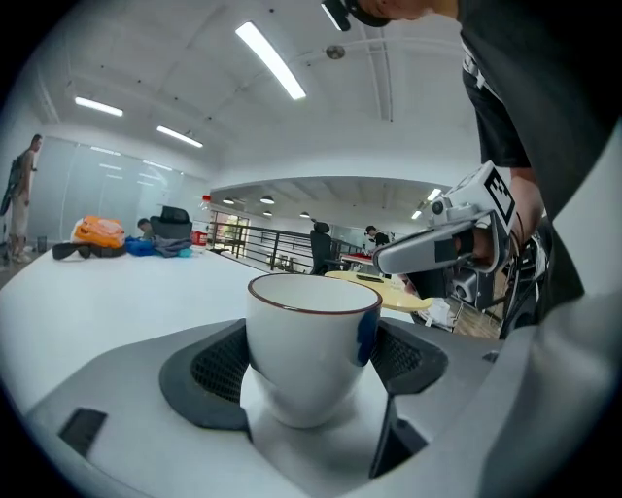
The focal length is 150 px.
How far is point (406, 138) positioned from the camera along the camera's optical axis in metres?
2.019

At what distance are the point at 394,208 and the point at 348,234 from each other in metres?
1.763

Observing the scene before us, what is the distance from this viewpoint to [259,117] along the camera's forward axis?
9.082ft

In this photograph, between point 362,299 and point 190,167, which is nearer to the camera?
point 362,299

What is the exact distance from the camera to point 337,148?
8.345ft

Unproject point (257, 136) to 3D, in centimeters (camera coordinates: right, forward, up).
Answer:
(-154.7, 335.7, 303.3)

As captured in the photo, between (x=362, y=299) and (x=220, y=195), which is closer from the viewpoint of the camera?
(x=362, y=299)

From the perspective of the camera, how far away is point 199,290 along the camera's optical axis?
23.8 cm

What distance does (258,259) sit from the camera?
389.6 centimetres

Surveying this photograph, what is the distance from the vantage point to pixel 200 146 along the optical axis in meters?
2.711

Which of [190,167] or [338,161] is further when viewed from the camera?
[190,167]

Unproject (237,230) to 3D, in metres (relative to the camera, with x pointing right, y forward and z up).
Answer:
(-2.265, 4.111, 0.494)

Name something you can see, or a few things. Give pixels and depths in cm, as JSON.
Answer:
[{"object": "upright white cup", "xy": [311, 341], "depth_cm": 5.0}]

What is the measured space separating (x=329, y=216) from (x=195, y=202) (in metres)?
4.447

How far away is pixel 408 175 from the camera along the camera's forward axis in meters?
2.069

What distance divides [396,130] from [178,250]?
11.044 feet

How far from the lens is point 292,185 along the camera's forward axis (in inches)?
174.51

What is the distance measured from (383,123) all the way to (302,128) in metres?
1.737
